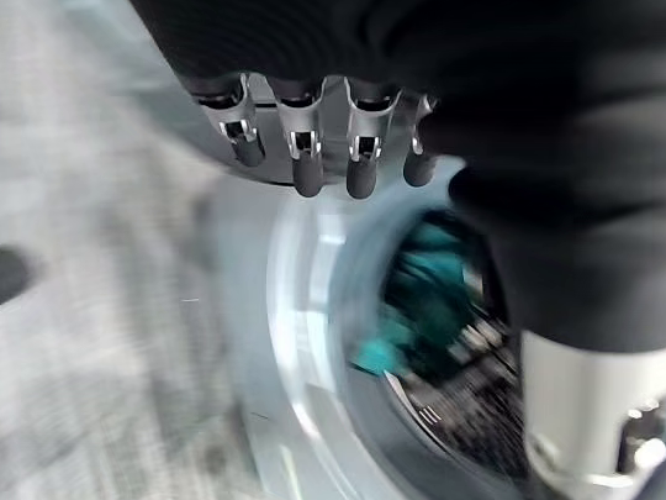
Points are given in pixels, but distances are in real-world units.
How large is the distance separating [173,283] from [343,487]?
0.355m

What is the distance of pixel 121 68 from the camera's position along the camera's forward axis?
28.5 cm

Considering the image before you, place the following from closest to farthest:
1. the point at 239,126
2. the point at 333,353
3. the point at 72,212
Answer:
the point at 239,126
the point at 333,353
the point at 72,212

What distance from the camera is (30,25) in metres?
0.505

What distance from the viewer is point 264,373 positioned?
0.478 metres

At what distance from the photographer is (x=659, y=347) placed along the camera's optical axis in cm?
6.1

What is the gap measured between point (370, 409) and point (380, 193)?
22.6 cm

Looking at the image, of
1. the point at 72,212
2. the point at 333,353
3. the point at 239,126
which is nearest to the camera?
the point at 239,126

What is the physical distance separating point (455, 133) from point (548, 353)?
4.5 centimetres

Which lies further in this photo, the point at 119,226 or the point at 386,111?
the point at 119,226

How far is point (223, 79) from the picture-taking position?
106 millimetres

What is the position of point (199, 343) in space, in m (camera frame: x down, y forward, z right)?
(0.139, 0.575, -0.198)

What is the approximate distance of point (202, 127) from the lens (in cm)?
32.3

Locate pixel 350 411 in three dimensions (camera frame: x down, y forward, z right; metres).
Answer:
(0.169, 0.398, 0.019)

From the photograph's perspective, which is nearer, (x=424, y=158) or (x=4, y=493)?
(x=424, y=158)

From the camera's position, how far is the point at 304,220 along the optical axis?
39.5 cm

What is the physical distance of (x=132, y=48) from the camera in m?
0.278

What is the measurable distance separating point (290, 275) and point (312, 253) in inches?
1.62

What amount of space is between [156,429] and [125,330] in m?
0.140

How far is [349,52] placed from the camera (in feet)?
0.236

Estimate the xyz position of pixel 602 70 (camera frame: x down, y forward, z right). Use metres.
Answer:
(-0.022, 0.046, 0.033)

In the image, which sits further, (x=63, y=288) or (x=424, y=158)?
(x=63, y=288)
